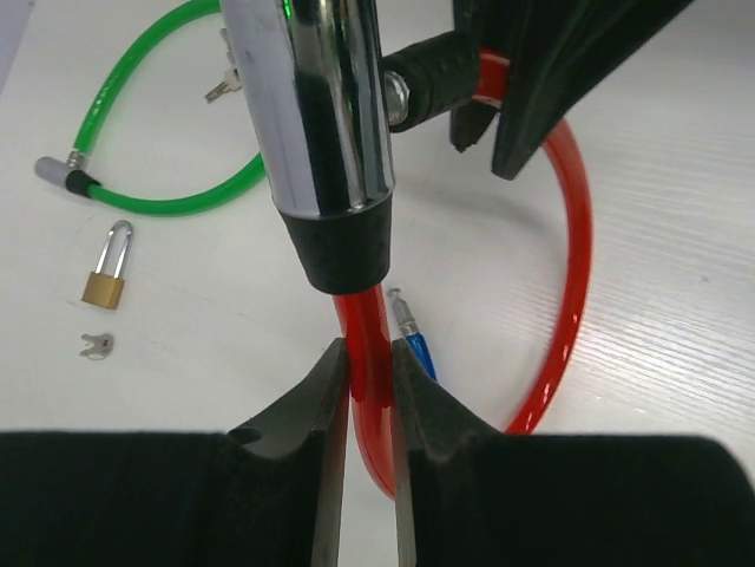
- How far to the left or right of where the gripper is pointing is the key at [229, 88]?
- Left: 0.117 metres.
- gripper pushed 0.5 metres where it points... still short of the key at [229, 88]?
- No.
